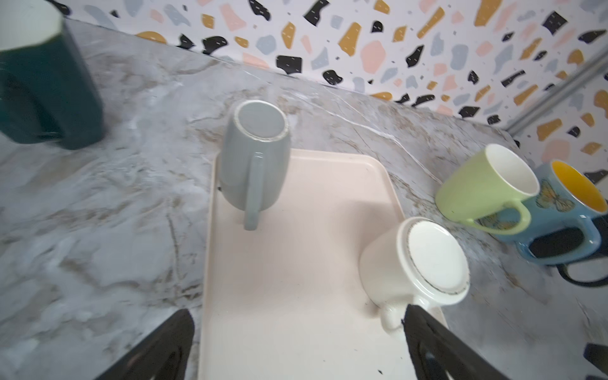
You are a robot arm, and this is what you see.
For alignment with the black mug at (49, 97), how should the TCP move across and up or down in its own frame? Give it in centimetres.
21.9 cm left; 7.8 cm up
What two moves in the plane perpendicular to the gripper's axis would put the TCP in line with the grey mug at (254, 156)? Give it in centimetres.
4.2 cm left; 3.2 cm up
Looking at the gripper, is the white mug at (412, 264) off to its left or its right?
right
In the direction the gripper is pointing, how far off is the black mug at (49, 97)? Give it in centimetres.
14.2 cm
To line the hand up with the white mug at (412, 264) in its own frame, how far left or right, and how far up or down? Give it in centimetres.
10.3 cm right; 5.1 cm down
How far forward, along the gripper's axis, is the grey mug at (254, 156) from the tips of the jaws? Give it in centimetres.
12.6 cm
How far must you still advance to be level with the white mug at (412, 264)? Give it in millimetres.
86 mm
